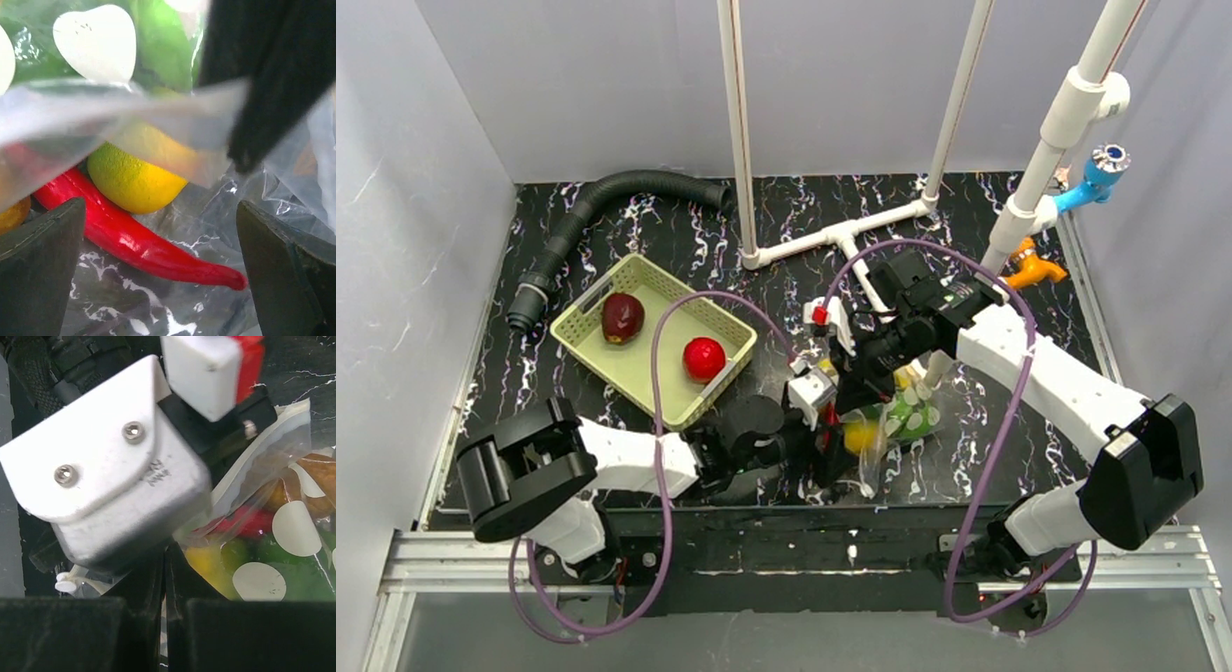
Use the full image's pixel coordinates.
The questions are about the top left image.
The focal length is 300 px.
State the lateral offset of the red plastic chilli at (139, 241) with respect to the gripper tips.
left 0.4 inches
